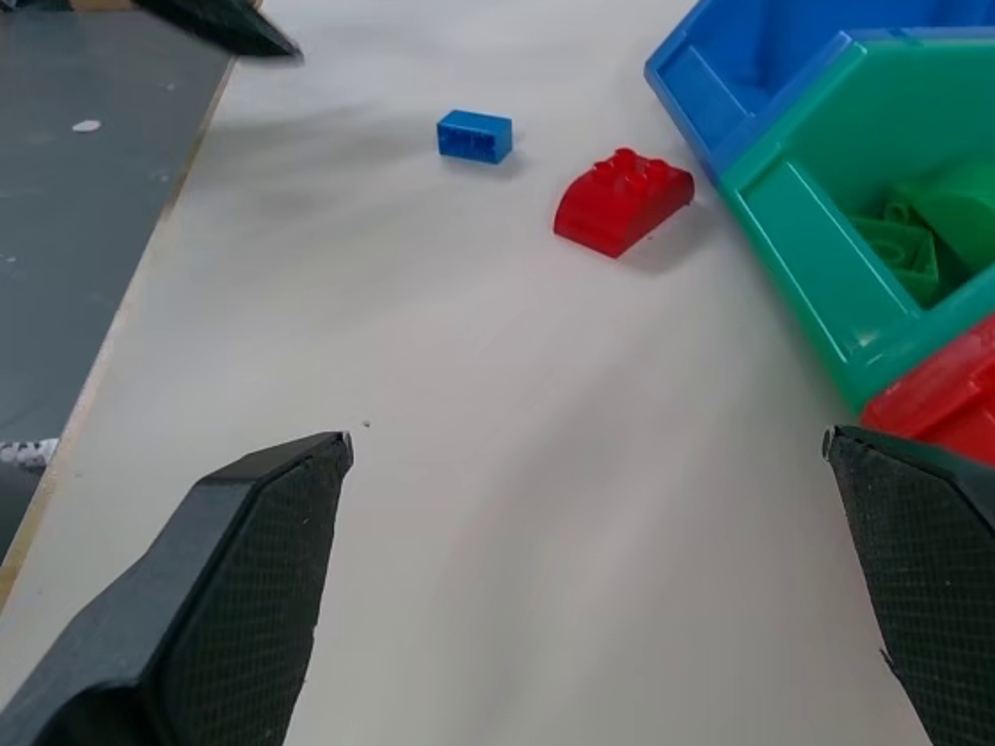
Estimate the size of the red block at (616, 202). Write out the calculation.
Physical span ≈ 5.1 cm
Opposite edges: (569, 239), (667, 164)
Apparent span = sqrt((667 - 569)^2 + (239 - 164)^2) = 123 px
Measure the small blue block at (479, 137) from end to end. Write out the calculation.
Physical span ≈ 3.5 cm
Opposite edges: (438, 130), (512, 143)
Apparent span = sqrt((512 - 438)^2 + (143 - 130)^2) = 75 px
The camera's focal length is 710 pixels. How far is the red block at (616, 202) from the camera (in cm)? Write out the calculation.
Depth = focal length * physical span / apparent span = 710 * 5.1 / 123 = 29.4 cm
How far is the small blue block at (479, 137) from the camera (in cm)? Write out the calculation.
Depth = focal length * physical span / apparent span = 710 * 3.5 / 75 = 33.1 cm
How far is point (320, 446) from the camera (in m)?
0.091
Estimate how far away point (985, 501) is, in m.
0.071
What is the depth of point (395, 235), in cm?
30.3
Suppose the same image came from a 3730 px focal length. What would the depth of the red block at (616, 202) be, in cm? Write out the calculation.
Depth = focal length * physical span / apparent span = 3730 * 5.1 / 123 = 154.7 cm
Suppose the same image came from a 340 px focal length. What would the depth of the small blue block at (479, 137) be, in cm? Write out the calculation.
Depth = focal length * physical span / apparent span = 340 * 3.5 / 75 = 15.9 cm
